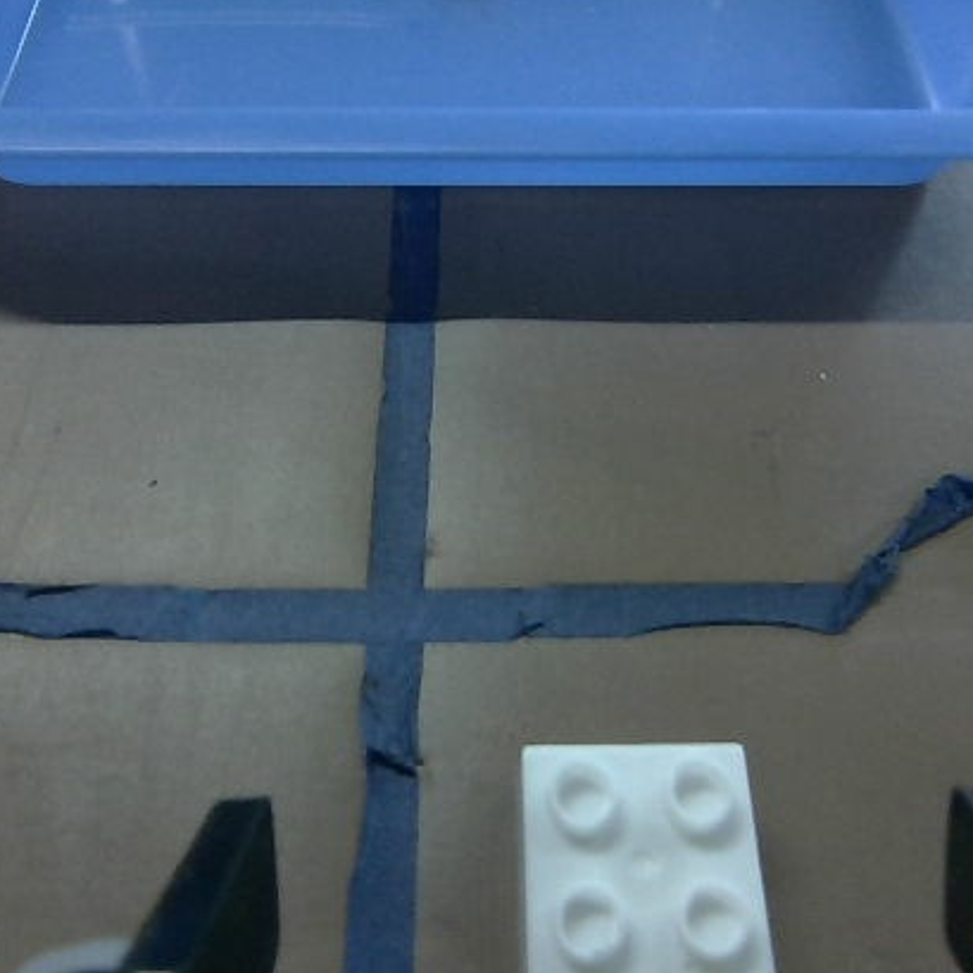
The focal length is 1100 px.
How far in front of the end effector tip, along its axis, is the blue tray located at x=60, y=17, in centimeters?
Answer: 13
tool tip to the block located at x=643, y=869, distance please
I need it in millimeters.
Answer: 10
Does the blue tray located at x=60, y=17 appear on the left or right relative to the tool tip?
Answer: left
